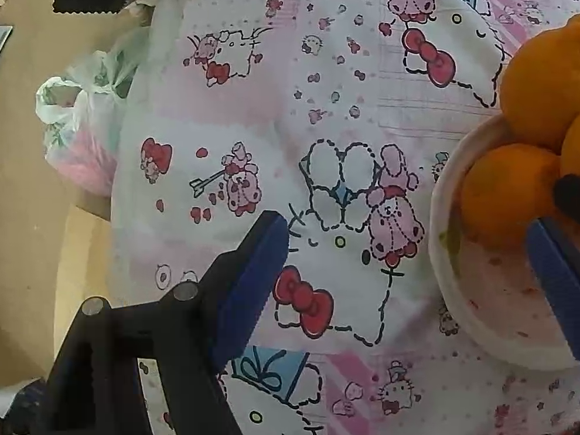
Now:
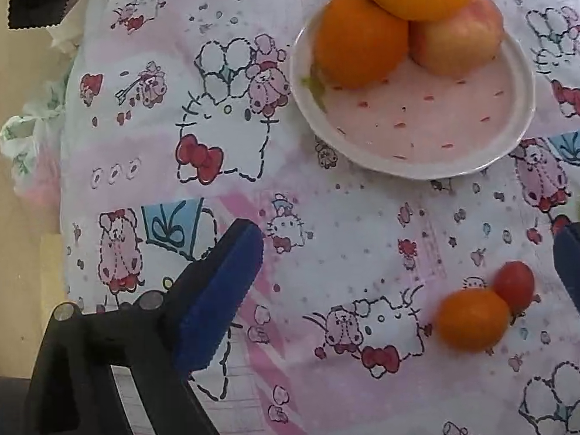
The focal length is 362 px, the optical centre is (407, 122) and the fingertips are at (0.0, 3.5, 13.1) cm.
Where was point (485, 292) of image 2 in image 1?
out of view
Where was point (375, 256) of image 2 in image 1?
[474, 420]
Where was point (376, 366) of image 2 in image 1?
out of view
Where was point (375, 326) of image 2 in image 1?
out of view
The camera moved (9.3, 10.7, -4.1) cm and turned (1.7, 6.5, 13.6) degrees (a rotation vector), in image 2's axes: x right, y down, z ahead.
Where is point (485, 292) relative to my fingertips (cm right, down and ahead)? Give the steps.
In image 1: out of view, so can't triangulate
Estimated depth ≈ 20.2 cm
Right of the camera ≈ 4.9 cm
Down from the camera ≈ 10.5 cm
Offset = (right, down, depth) - fingertips = (4.9, 10.5, 20.2) - (0.0, 3.5, 13.1) = (4.9, 7.0, 7.1) cm
Would closing now pinch that exact spot? no
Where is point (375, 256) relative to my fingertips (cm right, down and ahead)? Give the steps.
In image 1: (474, 420)
Lens distortion: too large to triangulate
Estimated depth ≈ 22.5 cm
Right of the camera ≈ -2.1 cm
Down from the camera ≈ 8.8 cm
Offset = (right, down, depth) - fingertips = (-2.1, 8.8, 22.5) - (0.0, 3.5, 13.1) = (-2.1, 5.3, 9.4) cm
Would closing now pinch that exact spot? no
